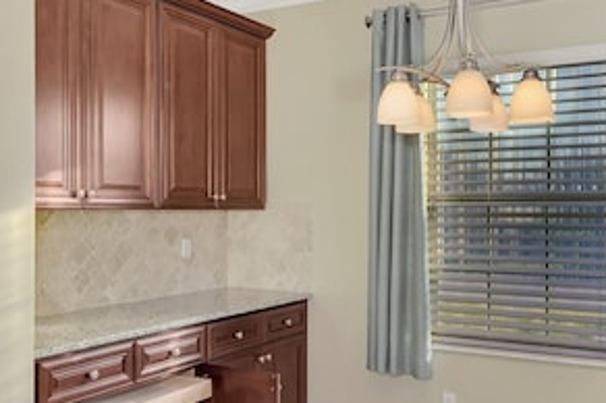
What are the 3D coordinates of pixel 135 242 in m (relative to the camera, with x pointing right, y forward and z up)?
(-0.92, 3.77, -0.22)

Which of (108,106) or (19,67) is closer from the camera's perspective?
(19,67)

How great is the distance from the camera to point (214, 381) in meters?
3.37

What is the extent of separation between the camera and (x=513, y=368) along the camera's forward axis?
11.5 ft

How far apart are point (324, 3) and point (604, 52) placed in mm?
1651

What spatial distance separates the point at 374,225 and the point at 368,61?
0.97 metres

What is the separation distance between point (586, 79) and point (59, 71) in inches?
98.0

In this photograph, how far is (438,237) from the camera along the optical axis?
3.76m

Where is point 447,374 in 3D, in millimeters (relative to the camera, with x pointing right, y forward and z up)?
(801, 3687, -958)

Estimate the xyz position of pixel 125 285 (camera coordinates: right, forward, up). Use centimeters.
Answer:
(-96, 369, -46)

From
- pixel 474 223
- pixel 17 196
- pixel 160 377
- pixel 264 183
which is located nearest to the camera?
pixel 17 196

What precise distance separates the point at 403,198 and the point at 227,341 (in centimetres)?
121

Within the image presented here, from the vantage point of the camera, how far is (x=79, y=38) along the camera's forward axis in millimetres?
2961

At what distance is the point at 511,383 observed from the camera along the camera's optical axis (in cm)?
351

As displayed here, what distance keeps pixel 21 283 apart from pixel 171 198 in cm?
116

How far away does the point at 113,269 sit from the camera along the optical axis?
11.9ft

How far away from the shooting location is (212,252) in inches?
171

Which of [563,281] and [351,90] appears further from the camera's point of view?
[351,90]

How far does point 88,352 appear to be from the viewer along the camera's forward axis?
271cm

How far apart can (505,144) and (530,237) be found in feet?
1.67

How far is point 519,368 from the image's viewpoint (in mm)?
3489

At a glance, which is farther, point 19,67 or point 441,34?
point 441,34

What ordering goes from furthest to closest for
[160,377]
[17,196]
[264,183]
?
[264,183] → [160,377] → [17,196]
